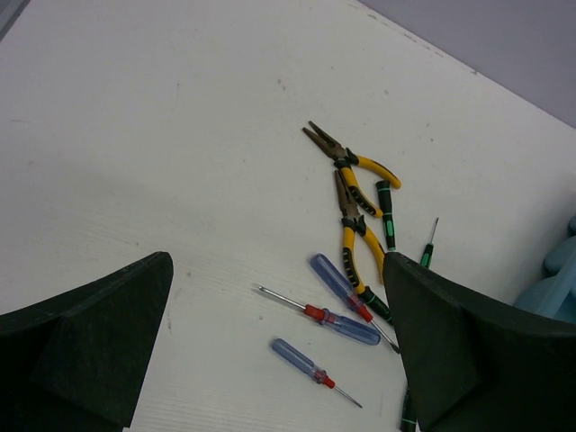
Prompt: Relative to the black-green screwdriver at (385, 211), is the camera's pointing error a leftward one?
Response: Yes

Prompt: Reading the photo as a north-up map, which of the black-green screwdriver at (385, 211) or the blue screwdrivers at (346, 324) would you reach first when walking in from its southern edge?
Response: The blue screwdrivers

